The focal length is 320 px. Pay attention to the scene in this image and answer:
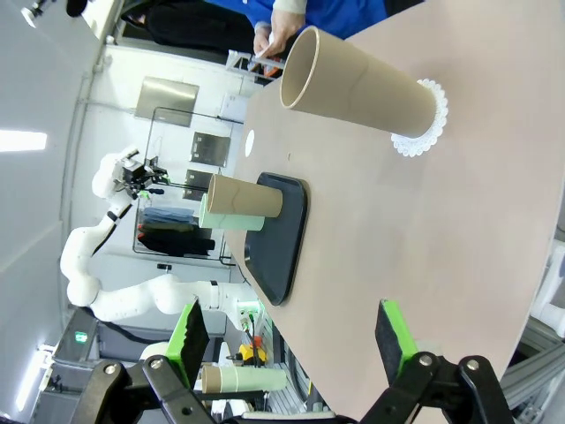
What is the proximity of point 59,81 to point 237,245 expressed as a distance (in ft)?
10.118

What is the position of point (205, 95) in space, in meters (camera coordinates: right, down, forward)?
(-1.154, -1.735, 4.137)

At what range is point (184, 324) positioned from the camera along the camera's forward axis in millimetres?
120

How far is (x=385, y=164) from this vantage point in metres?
0.395

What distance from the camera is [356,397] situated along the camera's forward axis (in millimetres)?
374

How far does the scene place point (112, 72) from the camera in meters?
3.583

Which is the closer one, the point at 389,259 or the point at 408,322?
the point at 408,322

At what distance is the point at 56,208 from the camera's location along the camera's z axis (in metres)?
3.181

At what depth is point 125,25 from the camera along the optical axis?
3.515 metres

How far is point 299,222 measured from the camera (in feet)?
1.929

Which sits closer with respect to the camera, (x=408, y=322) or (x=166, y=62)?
(x=408, y=322)

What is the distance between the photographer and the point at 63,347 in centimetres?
326.4

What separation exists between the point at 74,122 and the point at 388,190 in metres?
4.150

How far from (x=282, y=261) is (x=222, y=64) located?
4277 millimetres

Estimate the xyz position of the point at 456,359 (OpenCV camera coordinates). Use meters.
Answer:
(0.157, 0.129, 0.249)

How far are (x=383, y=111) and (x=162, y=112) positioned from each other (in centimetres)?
429.8

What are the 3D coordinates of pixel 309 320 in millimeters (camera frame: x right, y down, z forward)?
(37, 170, 528)

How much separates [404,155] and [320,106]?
13.7 centimetres

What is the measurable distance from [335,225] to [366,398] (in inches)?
10.21

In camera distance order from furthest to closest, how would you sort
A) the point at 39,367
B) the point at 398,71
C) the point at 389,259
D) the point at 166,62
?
1. the point at 166,62
2. the point at 39,367
3. the point at 389,259
4. the point at 398,71

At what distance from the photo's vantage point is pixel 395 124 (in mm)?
317

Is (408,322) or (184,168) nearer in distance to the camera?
(408,322)

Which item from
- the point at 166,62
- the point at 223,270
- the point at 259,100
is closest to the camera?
the point at 259,100
